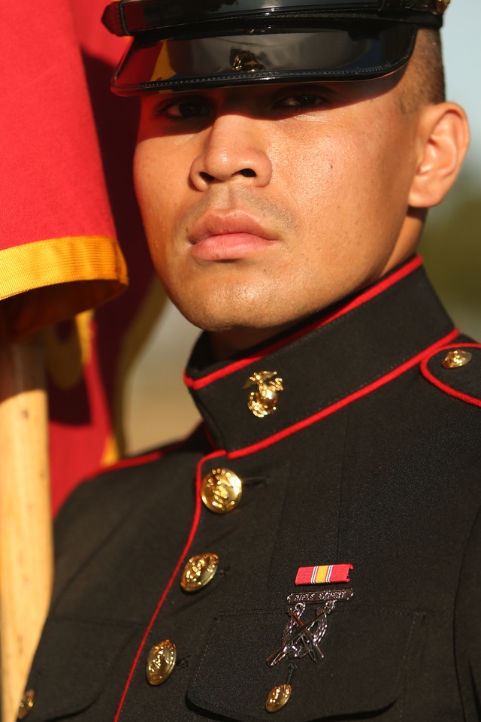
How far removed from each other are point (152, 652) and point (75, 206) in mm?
743

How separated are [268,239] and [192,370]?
0.37m

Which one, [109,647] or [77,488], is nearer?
[109,647]

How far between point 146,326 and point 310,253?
0.99 metres

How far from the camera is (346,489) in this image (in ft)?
6.06

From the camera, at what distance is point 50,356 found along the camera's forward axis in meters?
2.55

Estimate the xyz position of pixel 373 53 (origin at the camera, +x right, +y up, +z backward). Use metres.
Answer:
(0.20, 0.46, -1.87)

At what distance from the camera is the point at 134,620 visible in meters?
2.02

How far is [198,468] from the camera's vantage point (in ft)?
7.01

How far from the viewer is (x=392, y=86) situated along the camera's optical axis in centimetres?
192

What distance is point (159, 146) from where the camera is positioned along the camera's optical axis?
2.00 meters

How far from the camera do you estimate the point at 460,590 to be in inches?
62.2

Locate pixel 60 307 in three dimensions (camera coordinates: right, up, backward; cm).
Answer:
(-32, 9, -224)

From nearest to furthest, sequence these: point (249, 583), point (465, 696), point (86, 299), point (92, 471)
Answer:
1. point (465, 696)
2. point (249, 583)
3. point (86, 299)
4. point (92, 471)

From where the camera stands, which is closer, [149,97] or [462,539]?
[462,539]

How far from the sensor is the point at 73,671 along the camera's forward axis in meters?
2.04

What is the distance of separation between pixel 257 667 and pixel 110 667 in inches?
14.2

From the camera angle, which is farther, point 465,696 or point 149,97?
point 149,97

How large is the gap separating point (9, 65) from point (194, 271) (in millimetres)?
492

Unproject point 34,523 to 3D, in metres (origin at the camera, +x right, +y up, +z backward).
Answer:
(-0.37, -0.29, -2.23)

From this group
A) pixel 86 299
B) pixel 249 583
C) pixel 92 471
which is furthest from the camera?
pixel 92 471

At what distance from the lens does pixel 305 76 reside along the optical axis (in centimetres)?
181

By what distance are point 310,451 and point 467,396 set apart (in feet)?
0.89
